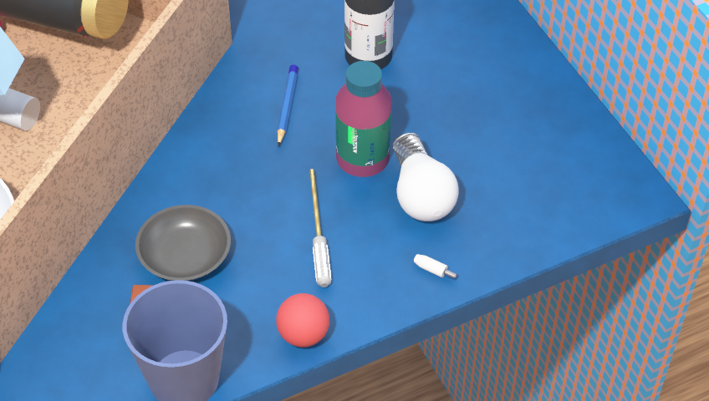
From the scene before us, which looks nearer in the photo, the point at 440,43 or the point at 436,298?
the point at 436,298

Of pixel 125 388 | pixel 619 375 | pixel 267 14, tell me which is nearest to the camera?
pixel 125 388

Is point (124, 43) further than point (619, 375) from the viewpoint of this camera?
No

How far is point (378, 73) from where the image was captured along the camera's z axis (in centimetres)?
121.1

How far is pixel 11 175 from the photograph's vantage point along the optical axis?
4.181ft

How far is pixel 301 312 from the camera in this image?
3.733 feet

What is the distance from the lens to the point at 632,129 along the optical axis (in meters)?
1.31

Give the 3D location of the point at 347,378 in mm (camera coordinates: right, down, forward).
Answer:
(-10, 260, 2111)

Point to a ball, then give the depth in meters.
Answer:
[303, 320], 1.137 meters

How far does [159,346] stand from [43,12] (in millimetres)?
346

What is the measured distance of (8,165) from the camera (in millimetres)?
1282

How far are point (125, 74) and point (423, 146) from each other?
10.41 inches

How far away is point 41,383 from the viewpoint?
114.5 cm

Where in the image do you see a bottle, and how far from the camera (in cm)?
[363,121], 122.2 cm

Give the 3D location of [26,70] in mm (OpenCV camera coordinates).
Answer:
(-307, -122, 1355)

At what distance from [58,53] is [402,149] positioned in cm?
35.4

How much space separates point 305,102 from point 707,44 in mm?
377

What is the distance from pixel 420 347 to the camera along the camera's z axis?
7.038 ft

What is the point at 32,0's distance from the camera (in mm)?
1297
